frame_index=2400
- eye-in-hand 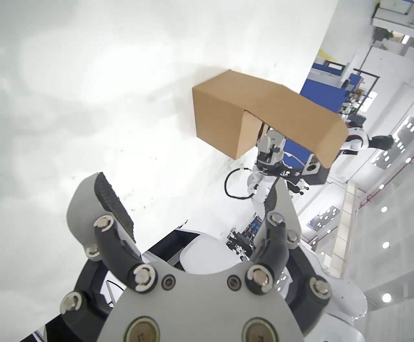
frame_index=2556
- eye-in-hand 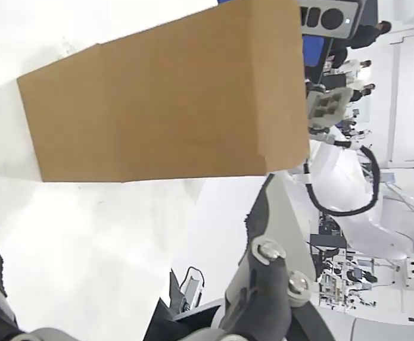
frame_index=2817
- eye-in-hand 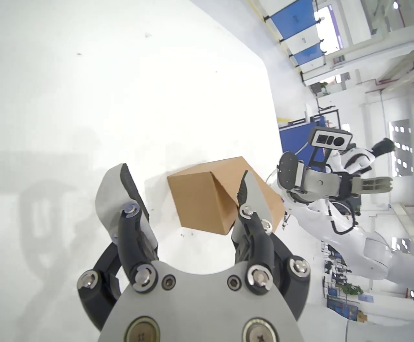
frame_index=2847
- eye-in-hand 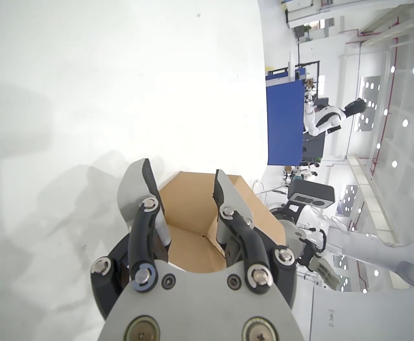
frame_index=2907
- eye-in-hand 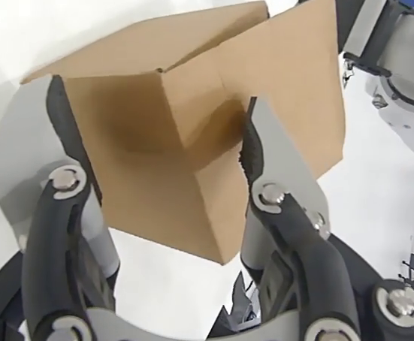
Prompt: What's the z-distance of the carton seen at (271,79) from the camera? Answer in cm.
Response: About 13.4 cm.

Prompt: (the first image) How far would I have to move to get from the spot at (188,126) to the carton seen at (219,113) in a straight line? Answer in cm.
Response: It comes to 5.7 cm.

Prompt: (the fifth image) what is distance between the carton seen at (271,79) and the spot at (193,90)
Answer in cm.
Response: Approximately 3.8 cm.

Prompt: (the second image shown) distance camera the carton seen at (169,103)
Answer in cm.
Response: 14.1 cm or so.

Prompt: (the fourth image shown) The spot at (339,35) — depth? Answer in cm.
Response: 476.7 cm, roughly.

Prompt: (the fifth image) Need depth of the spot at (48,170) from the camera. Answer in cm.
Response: It's roughly 9.1 cm from the lens.

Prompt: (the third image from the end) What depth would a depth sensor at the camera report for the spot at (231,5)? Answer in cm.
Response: The spot at (231,5) sits about 219.3 cm away.

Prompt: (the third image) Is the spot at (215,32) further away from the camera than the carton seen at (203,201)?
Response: yep

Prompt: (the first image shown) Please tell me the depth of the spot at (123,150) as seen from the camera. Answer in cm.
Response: I'd estimate 17.4 cm.

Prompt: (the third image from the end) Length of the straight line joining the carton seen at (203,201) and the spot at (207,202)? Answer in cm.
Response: Close to 0.6 cm.

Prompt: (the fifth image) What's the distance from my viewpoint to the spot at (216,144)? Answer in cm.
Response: The depth is 12.4 cm.

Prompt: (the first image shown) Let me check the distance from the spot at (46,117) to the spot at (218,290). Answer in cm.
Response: 16.1 cm or so.

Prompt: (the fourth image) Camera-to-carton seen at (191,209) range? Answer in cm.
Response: Its depth is about 14.4 cm.

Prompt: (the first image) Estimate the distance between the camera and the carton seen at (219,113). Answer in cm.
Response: The camera is 19.5 cm from the carton seen at (219,113).

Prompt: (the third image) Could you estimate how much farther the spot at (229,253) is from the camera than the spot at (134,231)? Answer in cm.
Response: Looks like 24.7 cm.

